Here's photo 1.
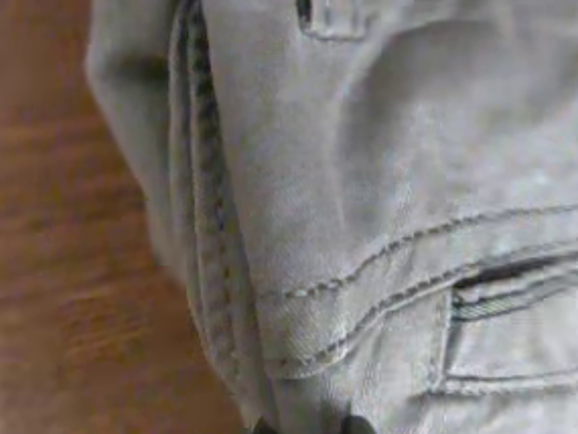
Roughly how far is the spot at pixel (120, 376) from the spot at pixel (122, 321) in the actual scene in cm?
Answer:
Close to 1.2 centimetres.
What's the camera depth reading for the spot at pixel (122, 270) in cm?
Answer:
Its depth is about 13.6 centimetres.
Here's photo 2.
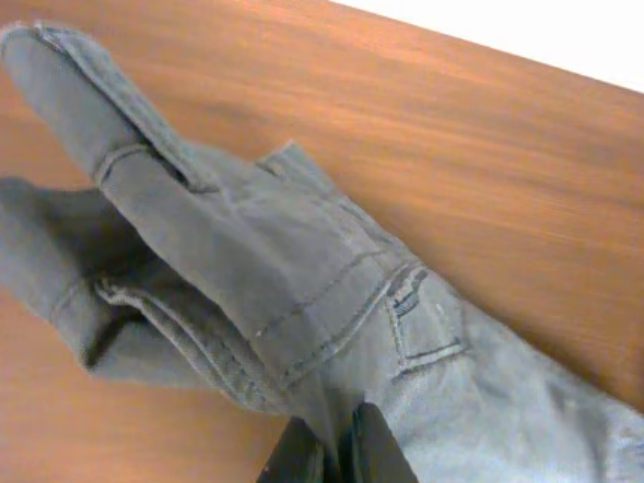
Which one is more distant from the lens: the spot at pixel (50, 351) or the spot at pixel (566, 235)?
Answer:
It would be the spot at pixel (566, 235).
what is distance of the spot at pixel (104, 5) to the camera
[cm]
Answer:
I'd say 35.0 centimetres.
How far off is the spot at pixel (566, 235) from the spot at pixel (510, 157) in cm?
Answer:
~7.4 centimetres
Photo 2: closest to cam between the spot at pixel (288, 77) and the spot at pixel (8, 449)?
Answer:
The spot at pixel (8, 449) sits closer.
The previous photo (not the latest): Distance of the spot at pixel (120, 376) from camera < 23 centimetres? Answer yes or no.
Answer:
Yes
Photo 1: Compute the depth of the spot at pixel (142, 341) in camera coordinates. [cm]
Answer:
That's 13.9 centimetres.
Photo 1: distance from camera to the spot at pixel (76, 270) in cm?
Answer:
It's about 13.1 centimetres away.
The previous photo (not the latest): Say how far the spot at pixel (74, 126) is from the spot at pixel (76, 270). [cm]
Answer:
Best guess: 2.8 centimetres.
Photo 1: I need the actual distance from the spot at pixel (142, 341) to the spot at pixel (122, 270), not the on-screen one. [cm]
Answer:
1.6 centimetres or so.
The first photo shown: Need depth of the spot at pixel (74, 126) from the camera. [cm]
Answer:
12.8 centimetres.
